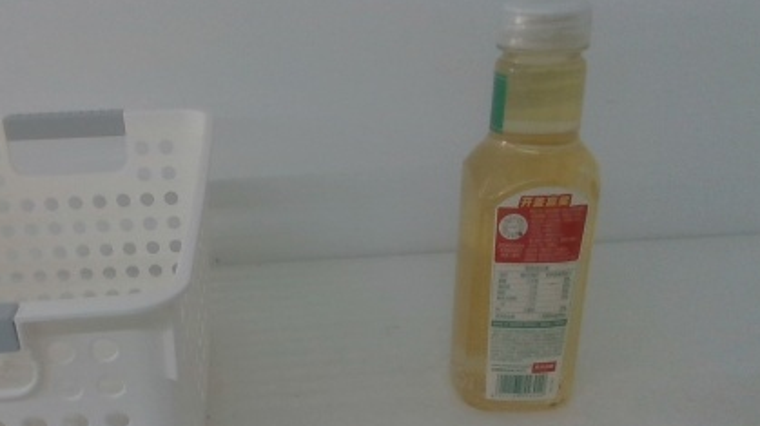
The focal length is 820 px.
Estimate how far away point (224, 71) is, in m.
0.572
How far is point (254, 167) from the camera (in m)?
0.608
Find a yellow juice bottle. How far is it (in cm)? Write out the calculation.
Position in the image: (528, 205)
Opposite edges: (460, 200), (596, 209)
Size in pixels = √((596 − 460)² + (209 − 200)²) = 136 px
Actual size ≈ 6.2 cm
Depth = focal length × actual size ÷ size in pixels = 820 × 6.2 ÷ 136 = 37.4 cm
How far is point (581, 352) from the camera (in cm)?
49.6
